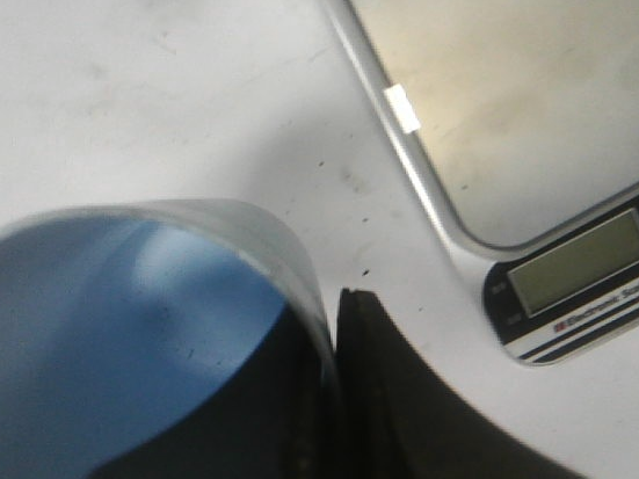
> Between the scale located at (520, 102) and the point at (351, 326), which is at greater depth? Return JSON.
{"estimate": "scale located at (520, 102)"}
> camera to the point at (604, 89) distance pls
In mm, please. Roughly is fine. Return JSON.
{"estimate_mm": 185}
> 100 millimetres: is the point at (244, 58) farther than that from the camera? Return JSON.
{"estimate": true}
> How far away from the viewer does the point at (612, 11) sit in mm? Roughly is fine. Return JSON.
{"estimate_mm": 178}
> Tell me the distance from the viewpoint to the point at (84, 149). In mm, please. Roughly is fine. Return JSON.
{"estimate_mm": 228}
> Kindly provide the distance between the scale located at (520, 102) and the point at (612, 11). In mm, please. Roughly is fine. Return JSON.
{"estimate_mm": 39}
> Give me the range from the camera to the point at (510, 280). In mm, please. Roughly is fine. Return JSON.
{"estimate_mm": 224}
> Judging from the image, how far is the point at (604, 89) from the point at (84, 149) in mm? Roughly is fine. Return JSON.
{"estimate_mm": 192}
